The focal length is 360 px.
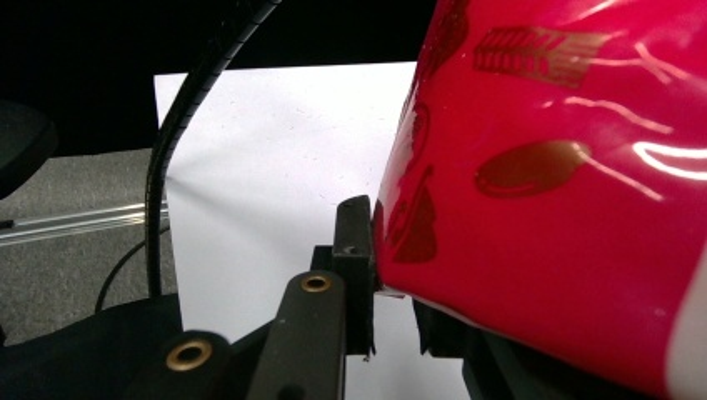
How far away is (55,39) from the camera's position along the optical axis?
0.813 metres

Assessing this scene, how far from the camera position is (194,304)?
0.178 meters

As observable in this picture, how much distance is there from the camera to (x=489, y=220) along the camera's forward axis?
2.22 inches

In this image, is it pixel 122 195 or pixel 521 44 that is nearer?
pixel 521 44

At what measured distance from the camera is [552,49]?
51 mm

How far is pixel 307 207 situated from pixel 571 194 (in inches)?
7.75

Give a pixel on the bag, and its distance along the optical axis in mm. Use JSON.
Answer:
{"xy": [541, 209], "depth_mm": 52}

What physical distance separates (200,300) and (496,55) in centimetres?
17.4

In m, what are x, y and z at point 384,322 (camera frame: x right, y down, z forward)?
(0.016, 0.062, 0.183)

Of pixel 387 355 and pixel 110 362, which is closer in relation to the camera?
pixel 387 355

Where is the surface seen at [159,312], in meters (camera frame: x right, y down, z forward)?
(-0.150, 0.087, 0.279)

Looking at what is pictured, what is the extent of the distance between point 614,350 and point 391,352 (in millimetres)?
133

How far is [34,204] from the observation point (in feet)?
3.603

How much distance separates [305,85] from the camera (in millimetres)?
363

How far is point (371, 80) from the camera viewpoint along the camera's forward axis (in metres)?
0.391

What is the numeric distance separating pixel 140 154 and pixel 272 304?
1.376m

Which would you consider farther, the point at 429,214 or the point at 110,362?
the point at 110,362

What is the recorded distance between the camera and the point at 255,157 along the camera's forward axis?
0.270 meters
